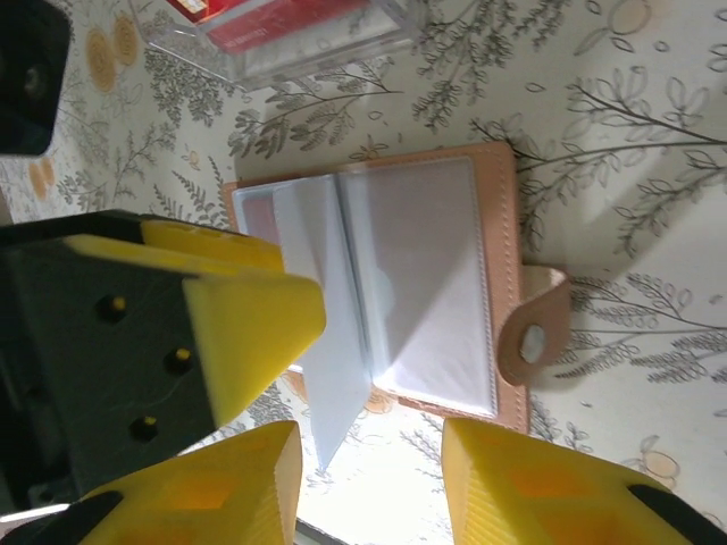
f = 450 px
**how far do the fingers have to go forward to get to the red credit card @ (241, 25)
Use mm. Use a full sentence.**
Only counting the approach direction, the red credit card @ (241, 25) is forward of the fingertip plane by 138 millimeters.

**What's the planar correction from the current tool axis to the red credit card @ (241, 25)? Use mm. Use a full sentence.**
It's 52 millimeters left and 87 millimeters up in the gripper's frame.

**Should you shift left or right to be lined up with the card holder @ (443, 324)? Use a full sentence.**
With respect to the fingers, the card holder @ (443, 324) is located on the right.

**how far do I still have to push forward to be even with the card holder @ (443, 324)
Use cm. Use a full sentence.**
To be level with the card holder @ (443, 324), the gripper must still advance 7.0 centimeters.

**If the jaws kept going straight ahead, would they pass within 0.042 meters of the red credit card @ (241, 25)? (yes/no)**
No.

